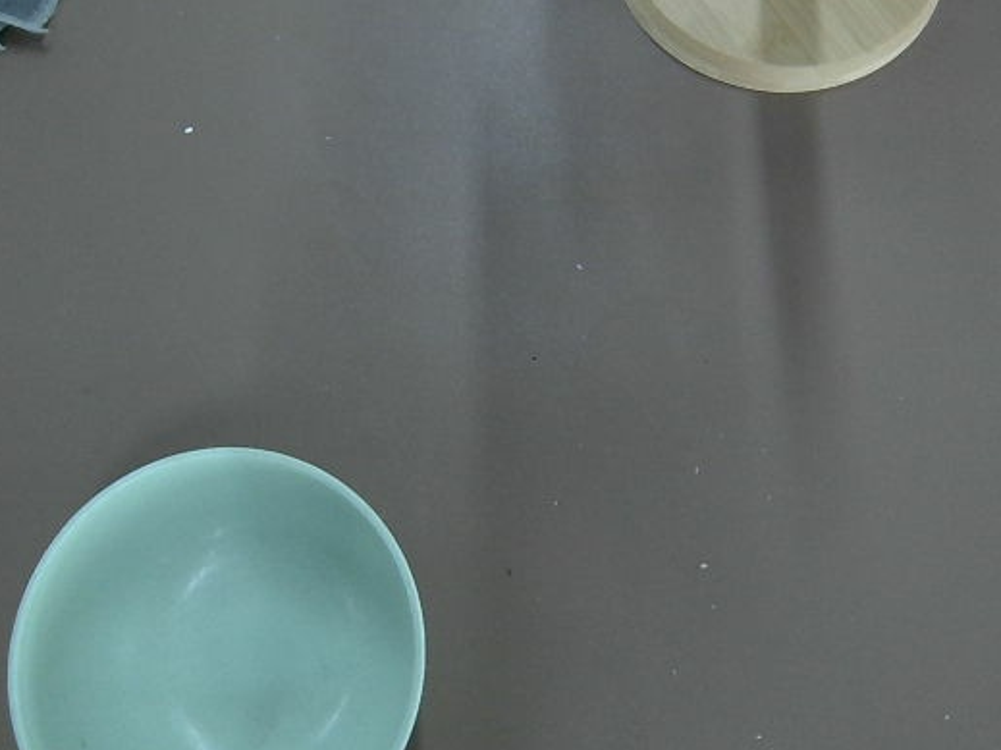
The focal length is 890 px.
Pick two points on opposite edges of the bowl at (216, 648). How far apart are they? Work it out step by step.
Physical size ≈ 13.4 cm
Edge pixels: (10, 653), (423, 653)
Apparent size = 423 - 10 = 413 px
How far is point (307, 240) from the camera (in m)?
0.380
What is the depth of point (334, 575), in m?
0.336
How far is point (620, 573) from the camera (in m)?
0.345
